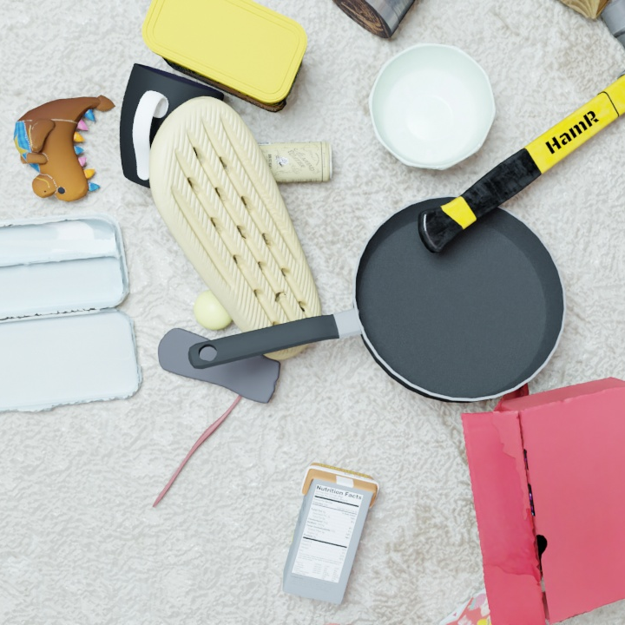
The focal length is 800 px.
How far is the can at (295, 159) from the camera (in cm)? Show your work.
Opposite edges: (261, 150), (331, 149)
Actual span parallel to the image plane ≈ 6.7 cm
Span in the image = sqrt((331 - 261)^2 + (150 - 149)^2) = 70 px
Distance = focal length * actual span / span in the image = 800 * 6.7 / 70 = 76.6 cm
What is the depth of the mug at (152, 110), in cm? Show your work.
Opposite edges: (180, 75), (143, 186)
Actual span parallel to the image plane ≈ 10.5 cm
Span in the image = sqrt((180 - 143)^2 + (186 - 75)^2) = 117 px
Distance = focal length * actual span / span in the image = 800 * 10.5 / 117 = 71.8 cm
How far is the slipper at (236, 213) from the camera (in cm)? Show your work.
Opposite edges: (179, 105), (270, 326)
Actual span parallel to the image plane ≈ 22.1 cm
Span in the image = sqrt((270 - 179)^2 + (326 - 105)^2) = 239 px
Distance = focal length * actual span / span in the image = 800 * 22.1 / 239 = 74.0 cm
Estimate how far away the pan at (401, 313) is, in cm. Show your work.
Opposite edges: (194, 344), (522, 386)
Actual span parallel to the image plane ≈ 31.0 cm
Span in the image = sqrt((522 - 194)^2 + (386 - 344)^2) = 331 px
Distance = focal length * actual span / span in the image = 800 * 31.0 / 331 = 74.9 cm
